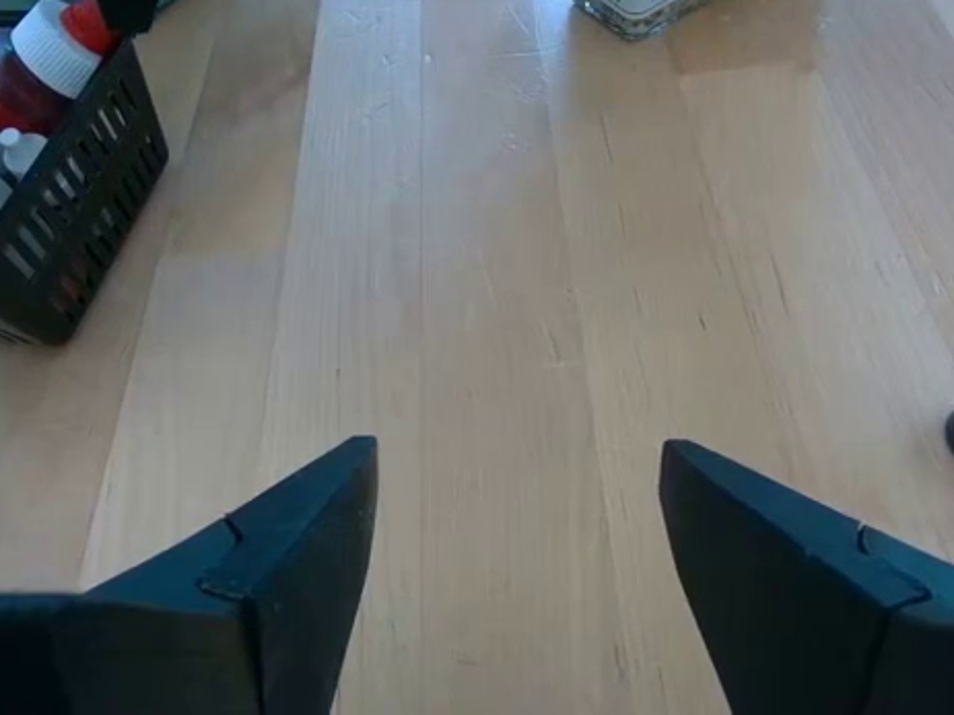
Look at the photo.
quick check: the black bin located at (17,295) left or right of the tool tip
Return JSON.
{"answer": "left"}
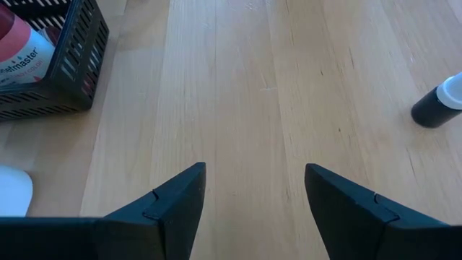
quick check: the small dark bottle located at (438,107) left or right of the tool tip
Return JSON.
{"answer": "right"}
